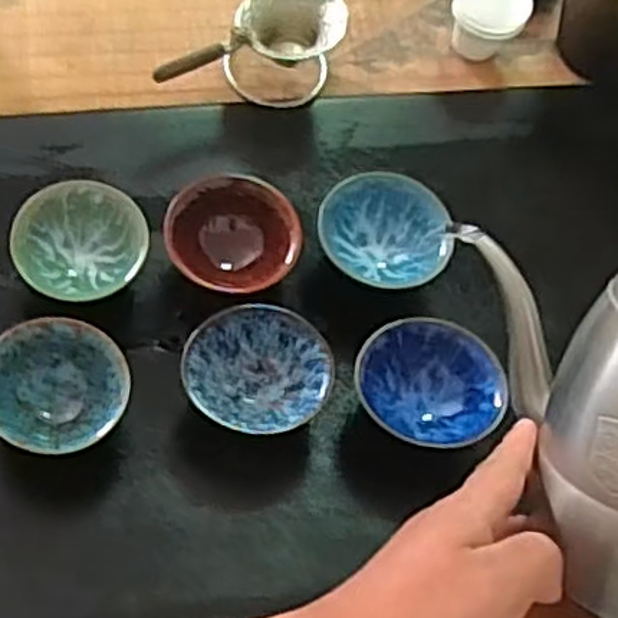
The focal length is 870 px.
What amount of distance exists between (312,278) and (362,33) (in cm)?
20.9

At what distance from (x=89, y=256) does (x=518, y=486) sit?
0.306 metres

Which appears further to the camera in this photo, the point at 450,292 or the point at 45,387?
the point at 450,292

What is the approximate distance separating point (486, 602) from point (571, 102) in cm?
47.3

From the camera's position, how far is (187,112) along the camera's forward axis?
0.631 meters

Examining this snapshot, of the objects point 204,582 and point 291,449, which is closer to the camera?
point 204,582

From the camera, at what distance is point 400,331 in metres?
0.540

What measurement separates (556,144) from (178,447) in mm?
372

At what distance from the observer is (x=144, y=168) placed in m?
0.603

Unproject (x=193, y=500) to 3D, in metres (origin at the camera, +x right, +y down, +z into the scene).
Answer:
(-0.067, 0.111, 0.497)

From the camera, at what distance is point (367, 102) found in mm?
656

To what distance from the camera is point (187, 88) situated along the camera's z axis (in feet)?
2.081

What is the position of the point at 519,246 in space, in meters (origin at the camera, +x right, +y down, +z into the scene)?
(0.140, -0.041, 0.624)

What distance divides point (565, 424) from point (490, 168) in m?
0.284

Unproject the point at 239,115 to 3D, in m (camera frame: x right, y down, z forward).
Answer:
(-0.052, -0.139, 0.640)

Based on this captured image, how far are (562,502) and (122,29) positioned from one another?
1.506 feet

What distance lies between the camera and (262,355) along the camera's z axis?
0.535 meters

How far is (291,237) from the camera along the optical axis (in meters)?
0.559

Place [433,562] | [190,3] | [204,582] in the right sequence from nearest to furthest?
1. [433,562]
2. [204,582]
3. [190,3]

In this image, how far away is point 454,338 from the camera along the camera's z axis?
1.783 feet

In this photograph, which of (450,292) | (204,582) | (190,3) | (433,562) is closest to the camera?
(433,562)

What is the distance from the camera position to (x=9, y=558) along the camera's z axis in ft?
1.544

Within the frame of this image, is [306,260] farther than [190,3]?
No
